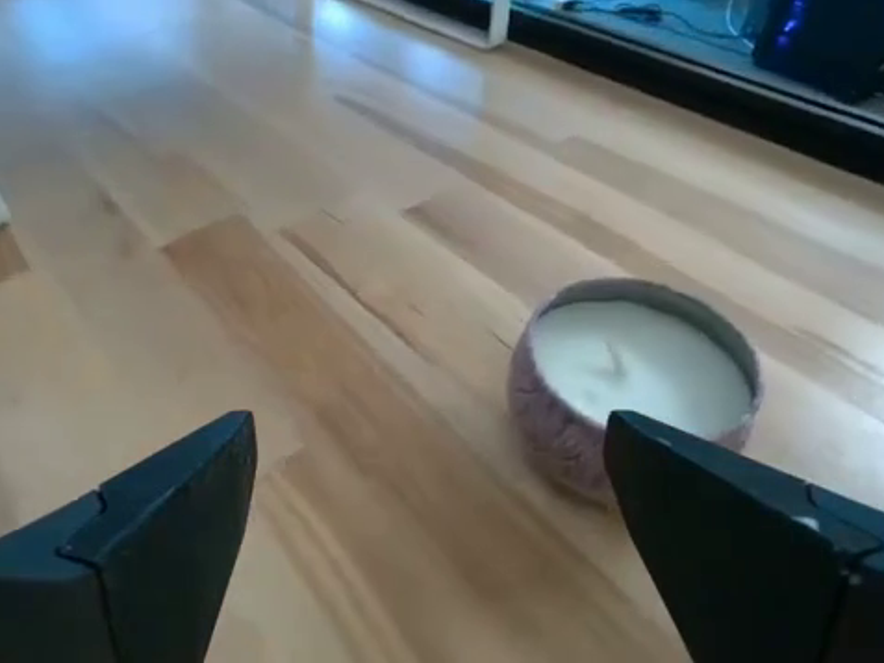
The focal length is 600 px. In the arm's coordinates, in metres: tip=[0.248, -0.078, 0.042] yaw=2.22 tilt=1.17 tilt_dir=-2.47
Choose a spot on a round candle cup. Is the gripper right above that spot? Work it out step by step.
Round candle cup: at (627, 347)
Where the gripper would land: (441, 576)
Gap right in the image ≈ 0.053 m
Gap up in the image ≈ 0.049 m
Image right, in the arm's axes = (cos(yaw), sin(yaw)) = (cos(2.22), sin(2.22)) = (-0.605, 0.797)
Image up, in the arm's axes = (-sin(yaw), cos(yaw)) = (-0.797, -0.605)
Move = gap right × image right + gap up × image up = 0.053 × (-0.605, 0.797) + 0.049 × (-0.797, -0.605) = (-0.071, 0.013) m
New position = tip + move = (0.248, -0.078) + (-0.071, 0.013) = (0.177, -0.065) m
Length of the move = √((-0.071)² + 0.013²) = 0.072 m
Lined up (within 0.02 m)? 0.072 ≥ 0.02, so no
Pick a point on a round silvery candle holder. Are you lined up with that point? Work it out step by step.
Round silvery candle holder: at (562, 430)
Where the gripper would land: (441, 576)
Gap right in the image ≈ 0.030 m
Gap up in the image ≈ 0.021 m
Image right, in the arm's axes = (cos(yaw), sin(yaw)) = (cos(2.22), sin(2.22)) = (-0.605, 0.797)
Image up, in the arm's axes = (-sin(yaw), cos(yaw)) = (-0.797, -0.605)
Move = gap right × image right + gap up × image up = 0.030 × (-0.605, 0.797) + 0.021 × (-0.797, -0.605) = (-0.035, 0.011) m
New position = tip + move = (0.248, -0.078) + (-0.035, 0.011) = (0.213, -0.067) m
Length of the move = √((-0.035)² + 0.011²) = 0.037 m
Lined up (within 0.02 m)? 0.037 ≥ 0.02, so no
